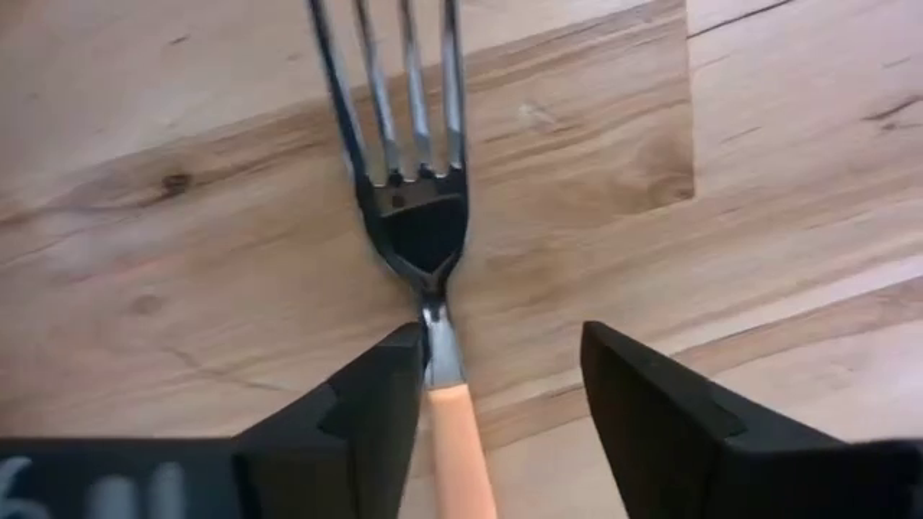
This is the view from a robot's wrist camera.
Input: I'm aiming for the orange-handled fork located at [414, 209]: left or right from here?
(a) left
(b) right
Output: a
